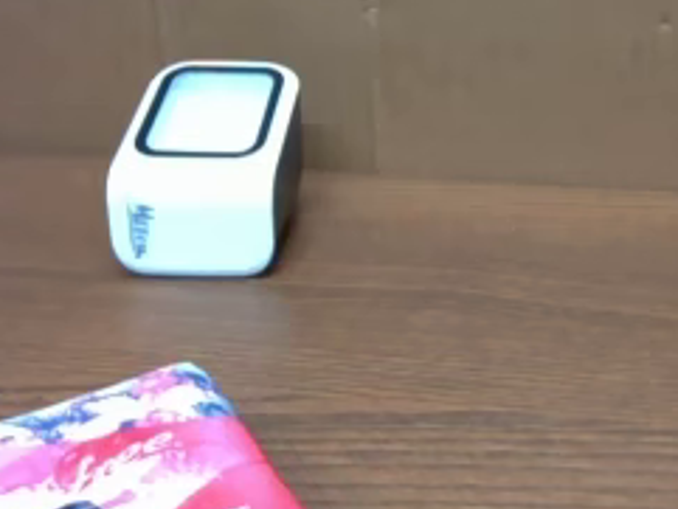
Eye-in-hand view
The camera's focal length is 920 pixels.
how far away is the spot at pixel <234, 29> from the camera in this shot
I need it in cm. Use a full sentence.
From the viewpoint of this photo, the spot at pixel <234, 29> is 64.9 cm away.

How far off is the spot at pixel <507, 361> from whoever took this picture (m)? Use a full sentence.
The estimated depth of the spot at pixel <507, 361> from the camera is 0.443 m.

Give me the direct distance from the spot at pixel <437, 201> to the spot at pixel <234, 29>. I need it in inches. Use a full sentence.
Measured point to point, the spot at pixel <437, 201> and the spot at pixel <234, 29> are 7.2 in apart.

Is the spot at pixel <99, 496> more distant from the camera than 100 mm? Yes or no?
Yes.

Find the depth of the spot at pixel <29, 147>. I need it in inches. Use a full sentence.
The spot at pixel <29, 147> sits 29.2 in from the camera.

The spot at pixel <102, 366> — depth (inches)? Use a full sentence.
The spot at pixel <102, 366> is at a depth of 18.5 in.

